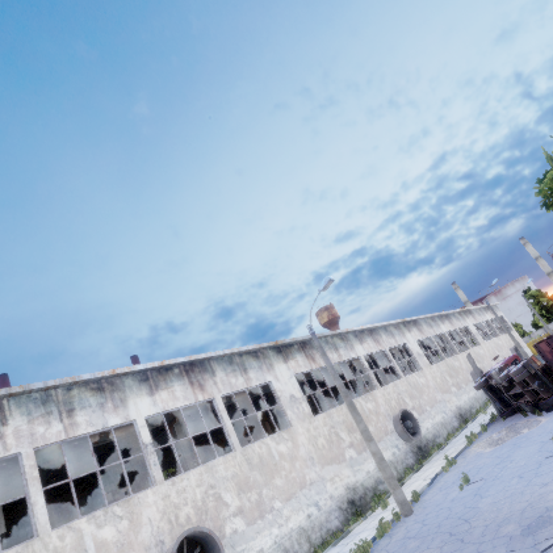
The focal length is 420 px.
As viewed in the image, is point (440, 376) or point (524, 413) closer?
point (524, 413)

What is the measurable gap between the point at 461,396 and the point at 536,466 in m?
24.7

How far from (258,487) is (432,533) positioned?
785 cm

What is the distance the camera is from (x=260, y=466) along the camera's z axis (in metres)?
19.4

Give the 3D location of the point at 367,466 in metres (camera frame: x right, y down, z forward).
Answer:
(5.23, 10.96, 24.05)

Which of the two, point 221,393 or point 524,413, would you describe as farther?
point 524,413

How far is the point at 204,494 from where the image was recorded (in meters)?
16.9

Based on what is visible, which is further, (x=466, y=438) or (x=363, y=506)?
(x=466, y=438)

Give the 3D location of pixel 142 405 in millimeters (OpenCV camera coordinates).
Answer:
(-5485, 5340, 17485)

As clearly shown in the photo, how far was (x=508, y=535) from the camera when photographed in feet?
34.5

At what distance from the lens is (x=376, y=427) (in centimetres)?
2679

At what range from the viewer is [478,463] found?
19.6 meters

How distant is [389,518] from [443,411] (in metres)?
17.6

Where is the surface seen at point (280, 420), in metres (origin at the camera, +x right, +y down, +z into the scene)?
(0.53, 16.28, 47.21)

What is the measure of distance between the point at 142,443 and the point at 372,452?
9.57 metres

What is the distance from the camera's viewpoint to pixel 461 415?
35.4m

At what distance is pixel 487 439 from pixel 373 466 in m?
6.74

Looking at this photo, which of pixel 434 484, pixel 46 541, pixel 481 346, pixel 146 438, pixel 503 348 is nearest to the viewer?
pixel 46 541

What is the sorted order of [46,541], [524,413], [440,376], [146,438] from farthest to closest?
[440,376]
[524,413]
[146,438]
[46,541]

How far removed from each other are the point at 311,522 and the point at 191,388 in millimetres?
8309

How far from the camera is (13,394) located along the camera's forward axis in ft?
47.6

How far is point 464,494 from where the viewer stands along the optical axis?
15934 mm

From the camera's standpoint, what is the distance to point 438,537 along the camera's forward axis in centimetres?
1296
